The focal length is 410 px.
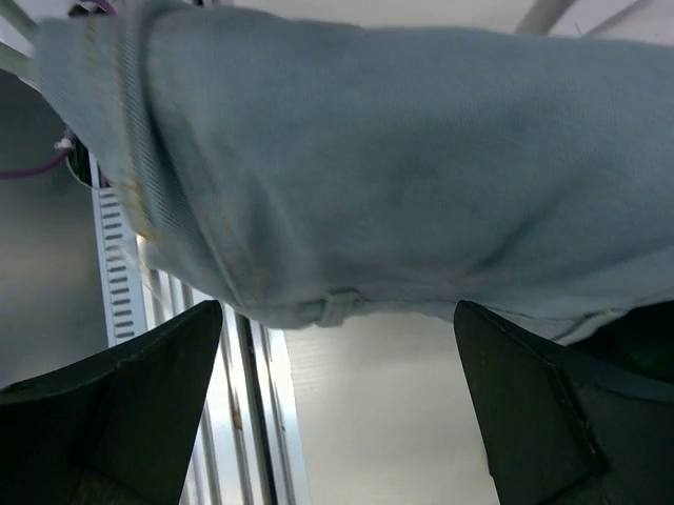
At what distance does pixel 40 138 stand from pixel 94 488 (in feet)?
1.556

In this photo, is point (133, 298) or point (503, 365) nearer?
point (503, 365)

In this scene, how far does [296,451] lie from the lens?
387 millimetres

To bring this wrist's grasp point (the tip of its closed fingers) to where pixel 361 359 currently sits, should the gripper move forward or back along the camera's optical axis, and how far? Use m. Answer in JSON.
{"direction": "forward", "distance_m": 0.245}

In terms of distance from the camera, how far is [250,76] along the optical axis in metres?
0.124

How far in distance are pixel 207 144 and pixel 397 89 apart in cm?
6.2

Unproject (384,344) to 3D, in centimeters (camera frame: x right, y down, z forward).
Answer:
(4.2, 8.4, 39.5)

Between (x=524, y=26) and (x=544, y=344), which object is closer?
(x=544, y=344)

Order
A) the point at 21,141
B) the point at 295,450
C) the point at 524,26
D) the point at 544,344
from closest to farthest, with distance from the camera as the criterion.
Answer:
the point at 544,344, the point at 524,26, the point at 295,450, the point at 21,141

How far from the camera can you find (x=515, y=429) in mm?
99

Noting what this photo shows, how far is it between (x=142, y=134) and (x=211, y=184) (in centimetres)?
2.5

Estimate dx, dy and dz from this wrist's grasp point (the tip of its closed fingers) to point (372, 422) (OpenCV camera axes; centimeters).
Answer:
(3.1, 13.7, 23.9)

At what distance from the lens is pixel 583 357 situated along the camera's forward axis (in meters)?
0.090

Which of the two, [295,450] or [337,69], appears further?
[295,450]

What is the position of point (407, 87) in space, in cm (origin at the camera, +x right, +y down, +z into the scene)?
(2.0, -5.1, 12.3)

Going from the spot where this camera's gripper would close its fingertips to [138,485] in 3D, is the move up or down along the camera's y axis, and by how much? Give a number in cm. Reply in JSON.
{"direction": "down", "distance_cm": 3.1}

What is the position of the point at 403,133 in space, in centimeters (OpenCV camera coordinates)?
(1.9, -3.8, 12.6)

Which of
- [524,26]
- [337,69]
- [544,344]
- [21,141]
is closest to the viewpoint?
[544,344]

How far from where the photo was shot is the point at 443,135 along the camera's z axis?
0.126 metres

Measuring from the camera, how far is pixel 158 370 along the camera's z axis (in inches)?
3.92

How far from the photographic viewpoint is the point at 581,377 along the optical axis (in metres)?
0.078

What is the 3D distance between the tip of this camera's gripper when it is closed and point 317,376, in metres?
0.263

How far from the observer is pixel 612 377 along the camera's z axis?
7.9cm

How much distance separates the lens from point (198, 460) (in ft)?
1.276

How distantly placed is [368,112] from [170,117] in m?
0.062

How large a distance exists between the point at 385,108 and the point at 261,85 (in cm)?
3.8

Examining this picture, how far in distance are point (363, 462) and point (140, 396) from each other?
341 mm
